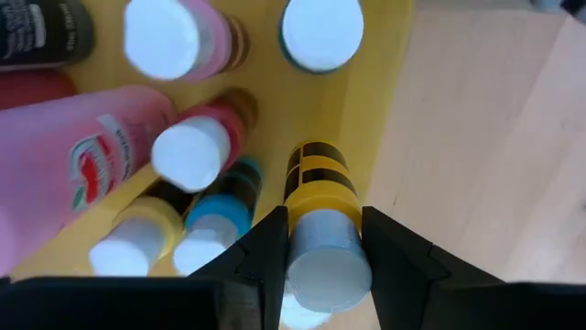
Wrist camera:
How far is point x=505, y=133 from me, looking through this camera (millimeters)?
215 mm

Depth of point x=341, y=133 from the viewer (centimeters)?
21.5 cm

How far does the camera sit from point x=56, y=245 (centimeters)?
25.0 cm

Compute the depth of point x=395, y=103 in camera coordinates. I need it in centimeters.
20.7 cm

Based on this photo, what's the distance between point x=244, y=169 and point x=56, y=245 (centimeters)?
18.9 cm

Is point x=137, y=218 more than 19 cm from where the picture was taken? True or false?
false

